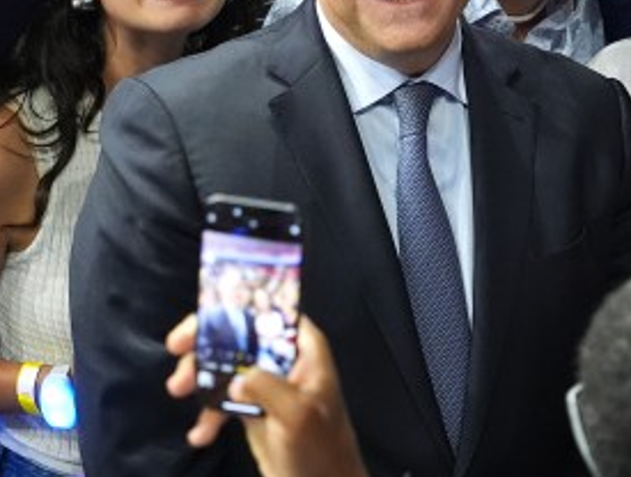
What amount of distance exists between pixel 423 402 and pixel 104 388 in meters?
0.40

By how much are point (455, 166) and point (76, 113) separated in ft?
2.63

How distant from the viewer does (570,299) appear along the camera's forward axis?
2.82m

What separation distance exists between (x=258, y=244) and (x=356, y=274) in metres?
0.54

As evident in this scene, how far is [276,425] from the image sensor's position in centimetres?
216

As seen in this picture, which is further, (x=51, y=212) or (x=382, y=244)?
(x=51, y=212)

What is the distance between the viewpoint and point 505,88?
2899 mm

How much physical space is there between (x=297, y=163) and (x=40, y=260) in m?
0.78

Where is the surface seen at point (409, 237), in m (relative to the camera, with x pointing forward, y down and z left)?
(2.78, 0.00, -0.12)

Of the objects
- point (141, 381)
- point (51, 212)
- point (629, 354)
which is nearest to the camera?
point (629, 354)

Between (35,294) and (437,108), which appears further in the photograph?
(35,294)

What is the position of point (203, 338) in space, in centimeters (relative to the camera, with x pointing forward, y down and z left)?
(218, 10, 11)

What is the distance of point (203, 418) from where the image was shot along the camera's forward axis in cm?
224

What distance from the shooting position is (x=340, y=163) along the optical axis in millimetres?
2762

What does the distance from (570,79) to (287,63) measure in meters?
0.40

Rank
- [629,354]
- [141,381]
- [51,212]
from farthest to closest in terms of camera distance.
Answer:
[51,212] > [141,381] > [629,354]

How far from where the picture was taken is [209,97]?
2.78m

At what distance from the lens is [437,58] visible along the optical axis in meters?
2.89

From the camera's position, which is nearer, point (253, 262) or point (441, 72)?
point (253, 262)

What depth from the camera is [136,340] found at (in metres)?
2.68

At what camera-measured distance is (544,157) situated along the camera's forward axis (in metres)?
2.86

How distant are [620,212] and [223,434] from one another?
2.04ft

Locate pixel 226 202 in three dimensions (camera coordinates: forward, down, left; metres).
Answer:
(2.20, -0.04, 0.09)
